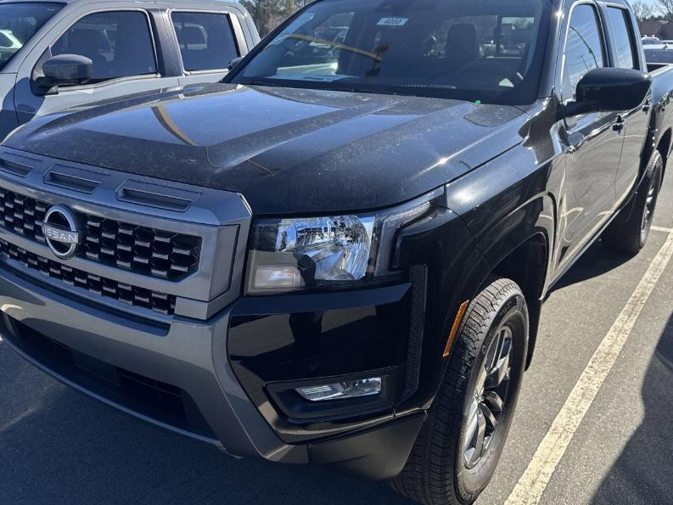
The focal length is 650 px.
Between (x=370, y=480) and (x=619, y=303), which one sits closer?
(x=370, y=480)

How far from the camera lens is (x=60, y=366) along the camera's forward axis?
232cm

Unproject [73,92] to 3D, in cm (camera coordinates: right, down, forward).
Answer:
(-178, -108, 434)

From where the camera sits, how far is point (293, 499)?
255 centimetres

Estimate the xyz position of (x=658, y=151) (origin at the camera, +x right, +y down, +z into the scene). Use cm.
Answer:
(264, -83, 535)

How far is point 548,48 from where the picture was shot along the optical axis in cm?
286

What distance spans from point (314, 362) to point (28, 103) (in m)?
3.26

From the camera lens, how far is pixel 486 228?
2.09m

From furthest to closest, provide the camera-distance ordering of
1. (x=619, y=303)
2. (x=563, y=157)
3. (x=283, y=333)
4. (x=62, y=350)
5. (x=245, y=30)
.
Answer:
(x=245, y=30) > (x=619, y=303) > (x=563, y=157) > (x=62, y=350) > (x=283, y=333)

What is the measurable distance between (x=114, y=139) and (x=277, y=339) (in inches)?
37.2

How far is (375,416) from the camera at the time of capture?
1.88m

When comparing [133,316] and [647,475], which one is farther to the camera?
[647,475]

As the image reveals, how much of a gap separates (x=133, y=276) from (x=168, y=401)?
0.44 meters

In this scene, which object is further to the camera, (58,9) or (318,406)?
(58,9)

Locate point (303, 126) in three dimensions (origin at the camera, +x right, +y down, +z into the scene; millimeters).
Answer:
(-115, -435, 2236)

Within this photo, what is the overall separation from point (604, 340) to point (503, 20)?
1964mm

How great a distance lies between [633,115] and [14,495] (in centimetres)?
390

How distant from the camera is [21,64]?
4.13 meters

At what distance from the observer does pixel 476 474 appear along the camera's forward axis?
2.44 meters

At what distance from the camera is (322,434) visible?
1870 millimetres

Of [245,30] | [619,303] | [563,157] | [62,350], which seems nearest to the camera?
[62,350]

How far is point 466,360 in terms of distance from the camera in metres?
2.07

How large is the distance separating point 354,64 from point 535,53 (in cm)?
87
